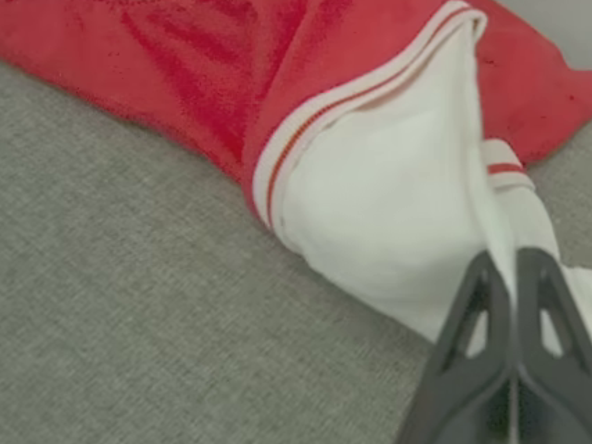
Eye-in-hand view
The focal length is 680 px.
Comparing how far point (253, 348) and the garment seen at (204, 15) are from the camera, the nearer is point (253, 348).
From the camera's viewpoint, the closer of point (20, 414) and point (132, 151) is point (20, 414).
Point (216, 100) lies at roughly 224 mm from the camera.
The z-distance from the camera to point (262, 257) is 203 mm.
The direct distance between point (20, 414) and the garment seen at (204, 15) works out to 127 mm.
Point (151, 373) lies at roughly 181 mm from the camera.
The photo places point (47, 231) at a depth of 204 mm.
